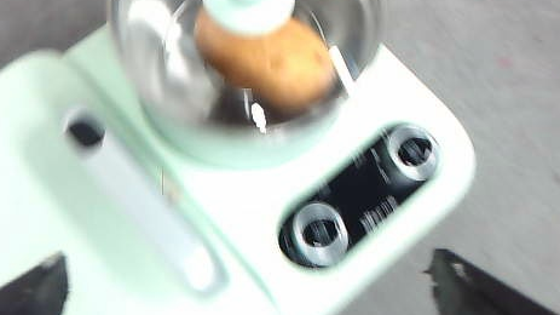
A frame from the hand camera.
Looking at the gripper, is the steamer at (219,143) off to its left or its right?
left
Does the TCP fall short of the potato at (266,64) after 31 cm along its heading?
no
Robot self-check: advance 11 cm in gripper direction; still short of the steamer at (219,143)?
yes
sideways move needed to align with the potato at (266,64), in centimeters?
right by 0.8
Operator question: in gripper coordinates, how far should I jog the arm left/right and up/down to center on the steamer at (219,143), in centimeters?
left by 1.9, then down by 4.0
